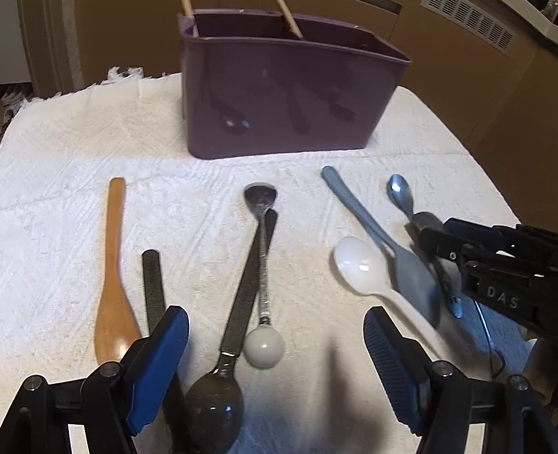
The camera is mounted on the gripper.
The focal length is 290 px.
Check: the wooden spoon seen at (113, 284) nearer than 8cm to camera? no
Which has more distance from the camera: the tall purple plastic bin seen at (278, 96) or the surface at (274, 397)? tall purple plastic bin seen at (278, 96)
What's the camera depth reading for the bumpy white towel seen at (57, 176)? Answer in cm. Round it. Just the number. 19
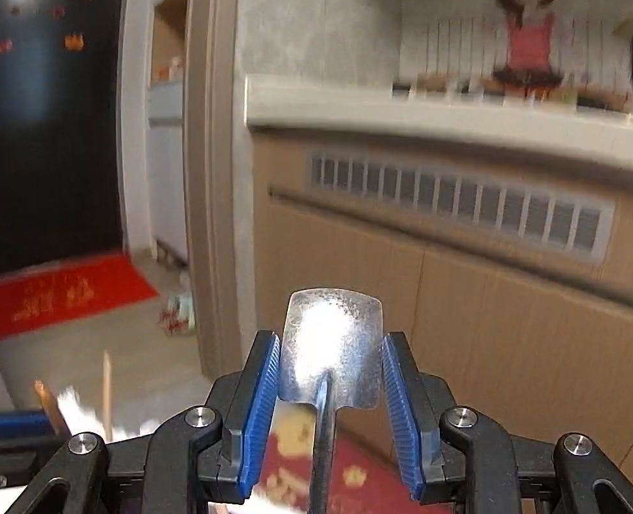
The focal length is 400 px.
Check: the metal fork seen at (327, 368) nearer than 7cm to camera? no
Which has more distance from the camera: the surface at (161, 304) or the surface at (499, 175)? surface at (161, 304)
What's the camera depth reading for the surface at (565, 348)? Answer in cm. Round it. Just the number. 48
